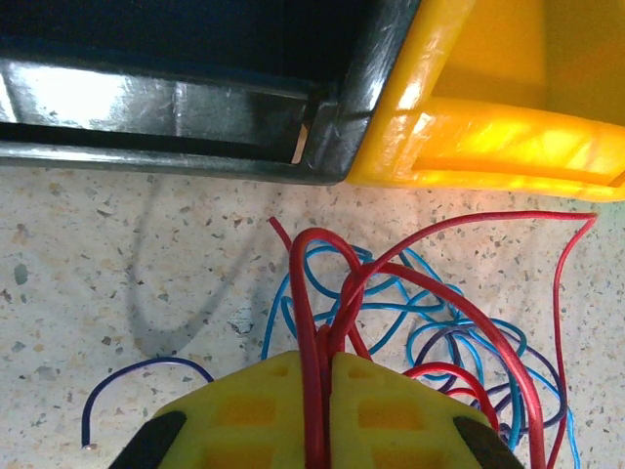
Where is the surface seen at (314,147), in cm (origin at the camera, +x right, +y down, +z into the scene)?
(0.1, -2.1, 9.3)

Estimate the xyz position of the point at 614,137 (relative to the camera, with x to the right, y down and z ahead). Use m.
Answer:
(0.097, -0.031, 0.120)

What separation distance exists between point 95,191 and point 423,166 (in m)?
0.095

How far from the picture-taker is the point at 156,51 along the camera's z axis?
0.116 m

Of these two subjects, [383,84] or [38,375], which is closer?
[383,84]

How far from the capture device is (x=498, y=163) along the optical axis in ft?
0.381

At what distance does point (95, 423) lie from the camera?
0.109m

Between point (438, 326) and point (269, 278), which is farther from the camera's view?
point (438, 326)

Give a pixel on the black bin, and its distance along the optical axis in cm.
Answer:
(146,98), 7.9 cm

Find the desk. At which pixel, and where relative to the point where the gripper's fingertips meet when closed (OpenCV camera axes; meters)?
(118, 292), offset (-0.059, -0.017, 0.019)

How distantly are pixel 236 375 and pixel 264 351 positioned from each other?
50 millimetres

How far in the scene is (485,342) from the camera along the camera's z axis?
156mm

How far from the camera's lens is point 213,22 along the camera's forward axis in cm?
12.1

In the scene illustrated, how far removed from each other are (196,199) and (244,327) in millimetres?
44

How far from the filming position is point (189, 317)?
119 millimetres

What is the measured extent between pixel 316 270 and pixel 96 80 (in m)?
0.085

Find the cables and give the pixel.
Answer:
(430, 314)

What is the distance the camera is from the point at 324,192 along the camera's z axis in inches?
5.32

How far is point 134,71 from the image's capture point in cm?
7.5

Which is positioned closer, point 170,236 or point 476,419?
point 476,419
